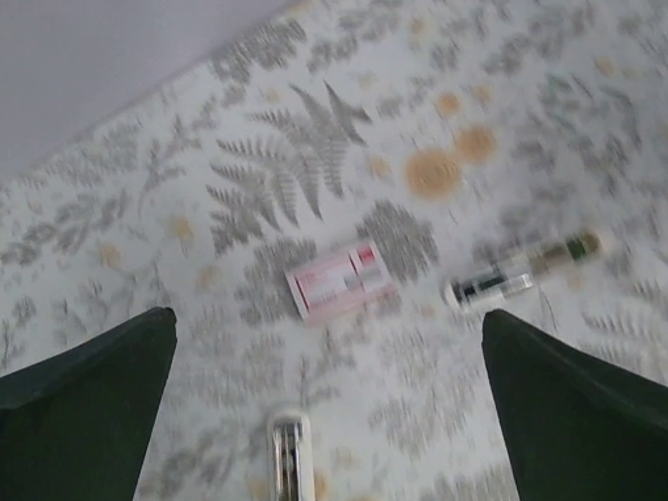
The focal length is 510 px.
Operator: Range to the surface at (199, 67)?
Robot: 411 millimetres
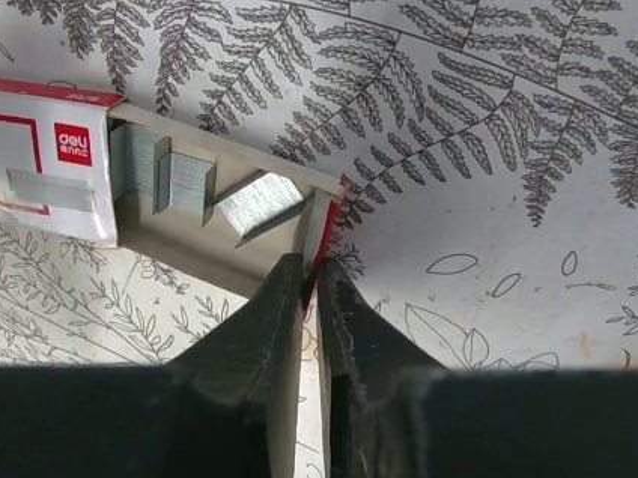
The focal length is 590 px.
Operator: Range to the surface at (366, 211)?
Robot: 142 millimetres
